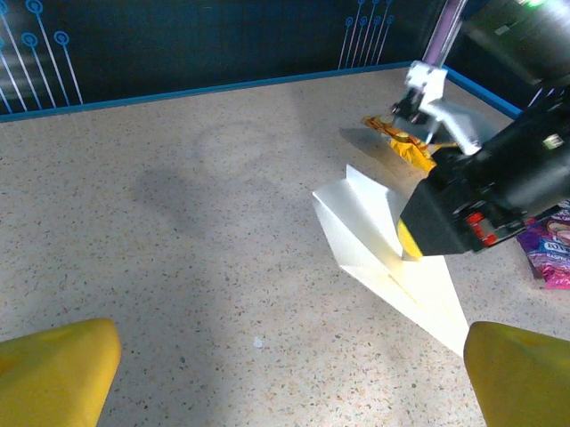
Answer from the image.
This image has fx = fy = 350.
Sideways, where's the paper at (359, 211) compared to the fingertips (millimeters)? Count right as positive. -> 60
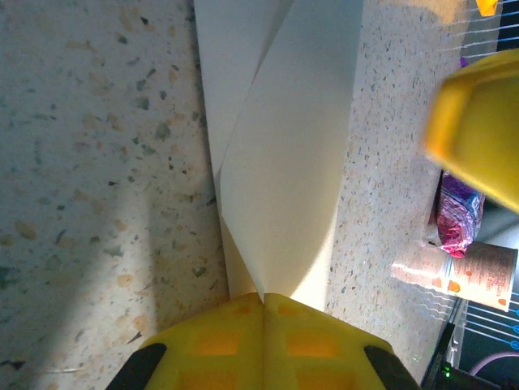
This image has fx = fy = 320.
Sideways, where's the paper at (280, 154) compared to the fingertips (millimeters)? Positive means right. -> 4
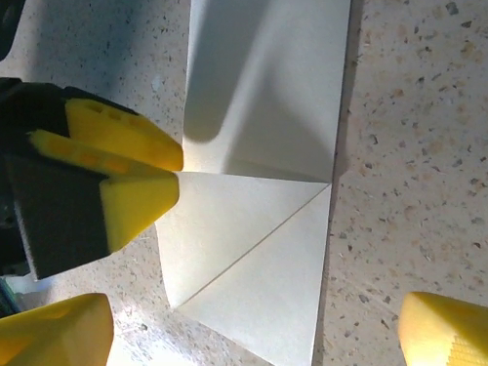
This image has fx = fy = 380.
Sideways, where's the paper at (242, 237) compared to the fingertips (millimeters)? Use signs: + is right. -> -5
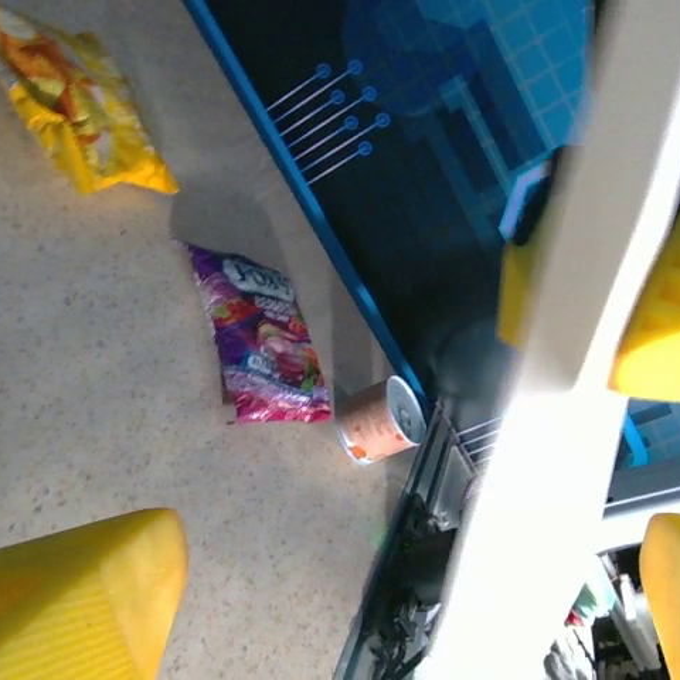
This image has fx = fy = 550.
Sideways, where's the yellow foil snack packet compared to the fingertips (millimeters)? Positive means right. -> -219
